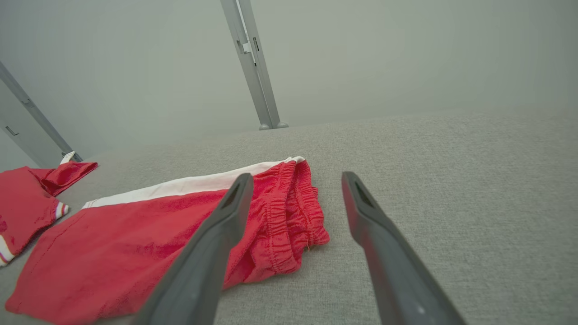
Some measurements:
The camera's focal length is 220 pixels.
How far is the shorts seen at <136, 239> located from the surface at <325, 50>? roughly 23.5 inches
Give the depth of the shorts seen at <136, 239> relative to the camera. roughly 8.9 inches
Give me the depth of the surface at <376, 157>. roughly 11.4 inches
